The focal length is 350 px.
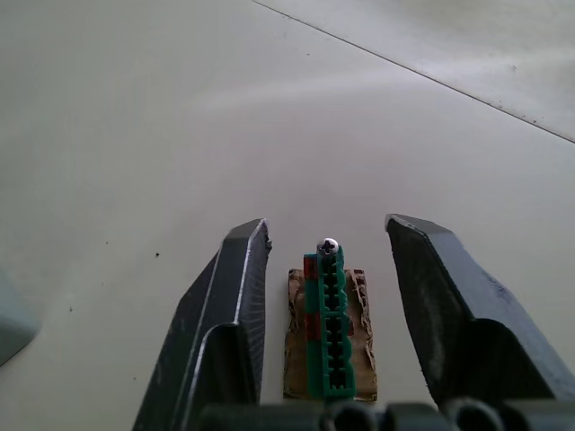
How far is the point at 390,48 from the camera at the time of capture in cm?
20.0

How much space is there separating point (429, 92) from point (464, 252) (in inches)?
5.42

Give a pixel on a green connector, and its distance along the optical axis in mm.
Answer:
(328, 322), 105 mm

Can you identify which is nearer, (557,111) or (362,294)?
(362,294)

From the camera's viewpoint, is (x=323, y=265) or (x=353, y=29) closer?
(x=323, y=265)

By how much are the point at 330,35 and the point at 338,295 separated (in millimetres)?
160

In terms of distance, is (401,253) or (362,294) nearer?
(401,253)

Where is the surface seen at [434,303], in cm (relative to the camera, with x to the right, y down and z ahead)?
(2.9, 1.8, 7.0)

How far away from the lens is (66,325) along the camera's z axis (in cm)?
12.2

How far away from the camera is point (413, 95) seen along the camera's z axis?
180 millimetres

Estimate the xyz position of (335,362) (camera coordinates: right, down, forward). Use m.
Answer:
(0.014, 0.043, 0.100)

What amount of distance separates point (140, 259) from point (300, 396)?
7.5 centimetres

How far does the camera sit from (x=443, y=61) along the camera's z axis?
196mm

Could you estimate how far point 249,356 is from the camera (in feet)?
0.211

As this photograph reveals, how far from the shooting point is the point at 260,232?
3.73 inches

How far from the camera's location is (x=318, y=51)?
0.194 m

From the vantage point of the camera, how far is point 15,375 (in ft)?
0.377
